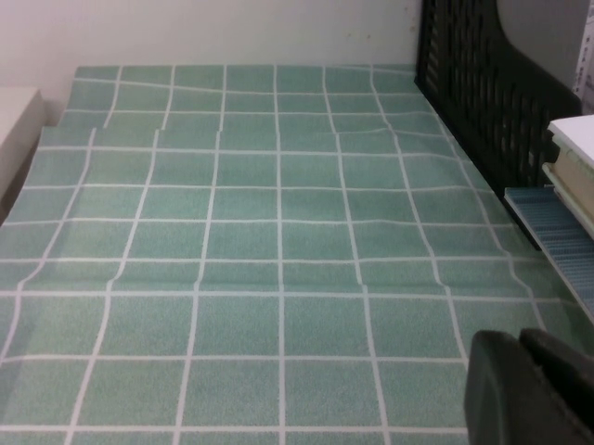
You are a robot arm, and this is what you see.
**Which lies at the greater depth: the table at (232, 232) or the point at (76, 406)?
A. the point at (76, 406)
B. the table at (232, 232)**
B. the table at (232, 232)

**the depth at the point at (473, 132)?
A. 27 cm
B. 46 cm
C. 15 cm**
B. 46 cm

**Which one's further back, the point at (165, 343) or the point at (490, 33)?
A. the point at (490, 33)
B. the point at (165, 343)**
A. the point at (490, 33)

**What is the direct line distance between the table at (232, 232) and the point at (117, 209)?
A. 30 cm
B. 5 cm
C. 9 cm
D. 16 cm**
C. 9 cm

